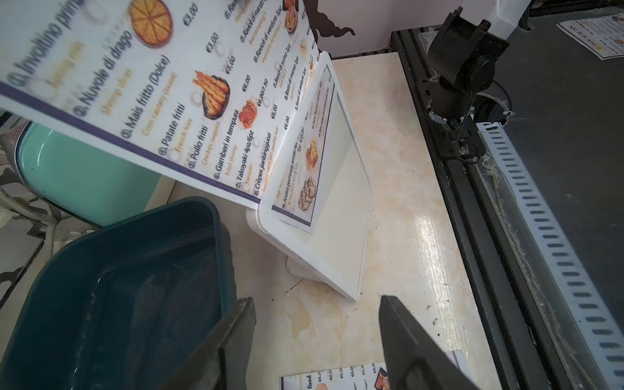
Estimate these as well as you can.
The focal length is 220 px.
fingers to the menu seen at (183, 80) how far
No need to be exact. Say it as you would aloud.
eleven centimetres
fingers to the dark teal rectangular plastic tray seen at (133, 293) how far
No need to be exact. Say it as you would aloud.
thirty-seven centimetres
